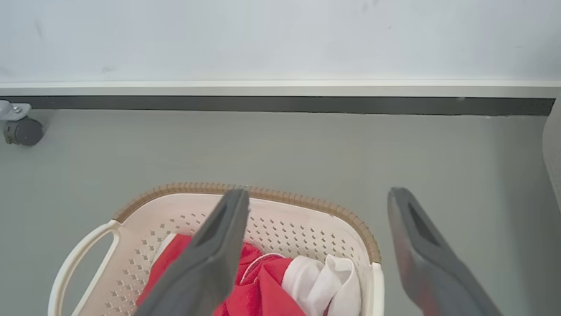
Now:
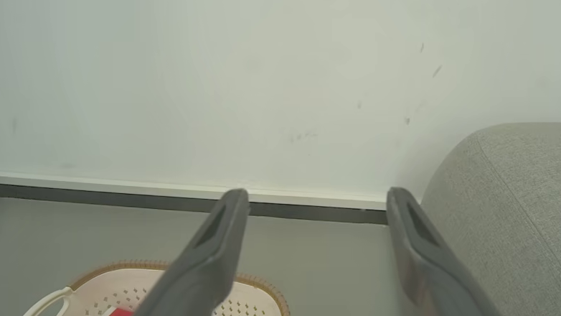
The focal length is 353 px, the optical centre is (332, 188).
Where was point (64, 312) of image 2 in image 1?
[116, 247]
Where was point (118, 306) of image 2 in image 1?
[178, 231]
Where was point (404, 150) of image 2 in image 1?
[534, 5]
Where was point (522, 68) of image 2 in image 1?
out of view
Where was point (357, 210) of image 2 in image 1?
[455, 98]
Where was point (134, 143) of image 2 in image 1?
[171, 32]
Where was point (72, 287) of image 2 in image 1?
[119, 220]
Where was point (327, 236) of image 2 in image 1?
[415, 135]
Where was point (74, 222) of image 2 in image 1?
[129, 132]
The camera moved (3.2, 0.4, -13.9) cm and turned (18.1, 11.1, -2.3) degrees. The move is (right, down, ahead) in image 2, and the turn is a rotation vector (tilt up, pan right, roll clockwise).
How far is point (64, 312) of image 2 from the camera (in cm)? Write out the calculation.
Match in image 1: (116, 247)
Lens distortion: too large to triangulate
Estimated depth ≈ 43.2 cm
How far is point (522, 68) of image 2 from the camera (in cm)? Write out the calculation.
Match in image 1: out of view, so can't triangulate
Estimated depth ≈ 58.4 cm
